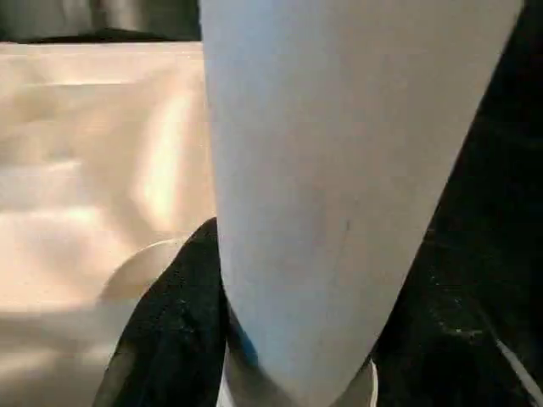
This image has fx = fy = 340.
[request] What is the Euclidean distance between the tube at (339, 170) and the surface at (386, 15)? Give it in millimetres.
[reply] 19 mm
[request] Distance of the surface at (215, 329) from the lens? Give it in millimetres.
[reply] 70 mm
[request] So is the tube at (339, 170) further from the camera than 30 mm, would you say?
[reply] yes
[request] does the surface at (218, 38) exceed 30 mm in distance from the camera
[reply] yes
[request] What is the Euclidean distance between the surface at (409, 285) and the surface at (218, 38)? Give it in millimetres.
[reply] 58 mm
